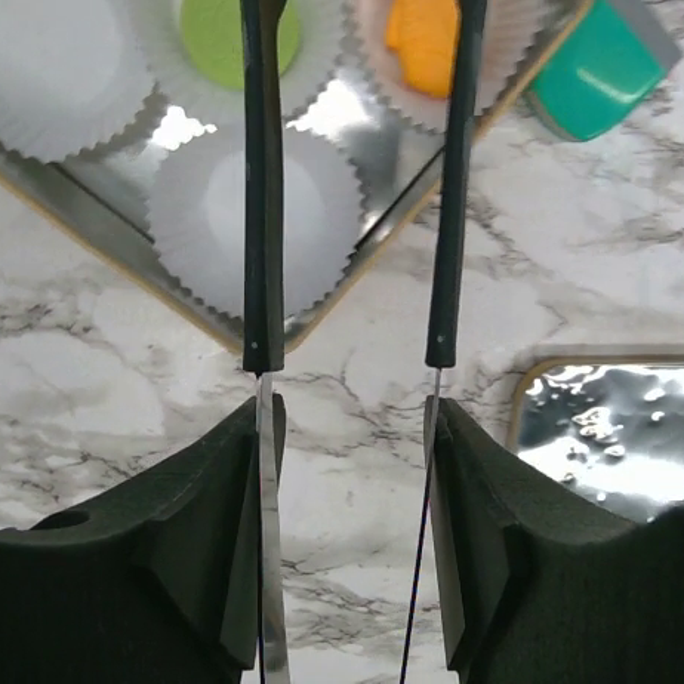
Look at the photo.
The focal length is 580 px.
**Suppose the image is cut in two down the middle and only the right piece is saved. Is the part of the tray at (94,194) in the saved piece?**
no

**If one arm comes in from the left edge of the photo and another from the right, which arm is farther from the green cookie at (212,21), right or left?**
right

